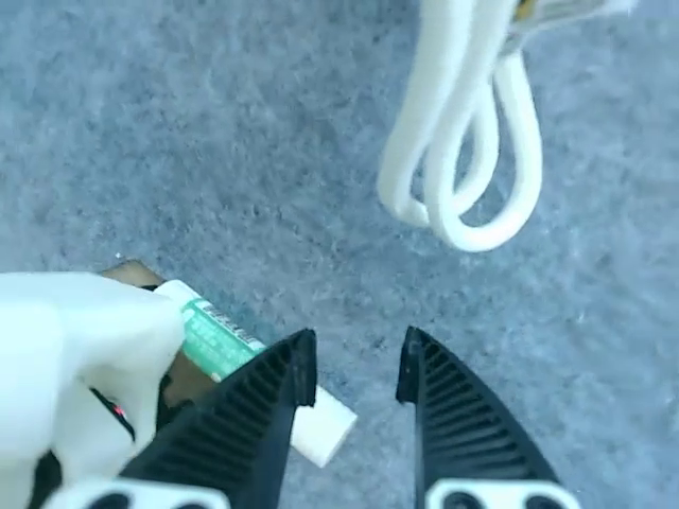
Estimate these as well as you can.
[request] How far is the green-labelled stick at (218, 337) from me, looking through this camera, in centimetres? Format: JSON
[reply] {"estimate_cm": 16}
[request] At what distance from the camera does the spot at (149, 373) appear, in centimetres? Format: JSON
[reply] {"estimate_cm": 15}
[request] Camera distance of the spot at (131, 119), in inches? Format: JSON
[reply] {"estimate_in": 7}
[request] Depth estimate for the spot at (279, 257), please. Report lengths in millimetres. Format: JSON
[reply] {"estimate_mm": 167}
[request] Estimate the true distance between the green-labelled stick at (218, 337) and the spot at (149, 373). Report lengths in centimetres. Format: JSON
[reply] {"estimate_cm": 2}
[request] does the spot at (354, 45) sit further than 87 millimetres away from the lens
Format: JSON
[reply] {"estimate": true}
